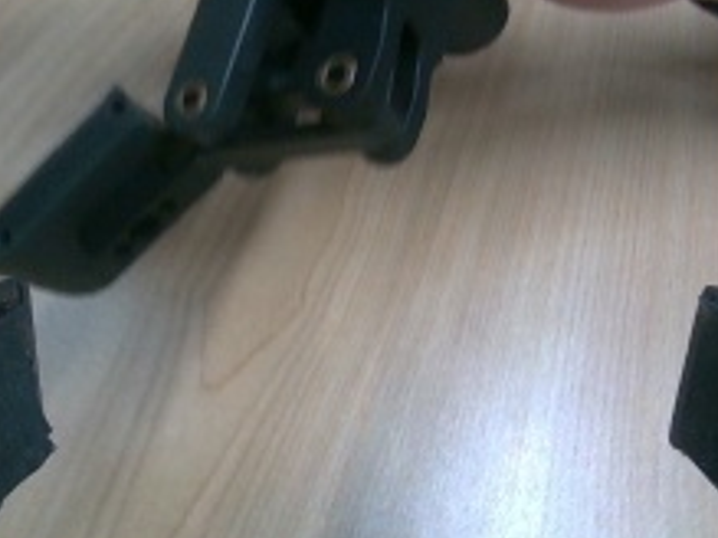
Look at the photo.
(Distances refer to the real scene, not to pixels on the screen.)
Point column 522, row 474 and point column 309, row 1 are 11.4 cm apart.
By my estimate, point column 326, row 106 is 10.2 cm from the camera.
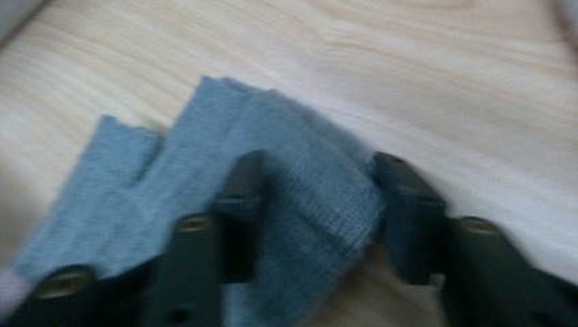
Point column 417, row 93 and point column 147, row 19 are 15.4 cm apart.
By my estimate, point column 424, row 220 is 7.0 cm from the camera.
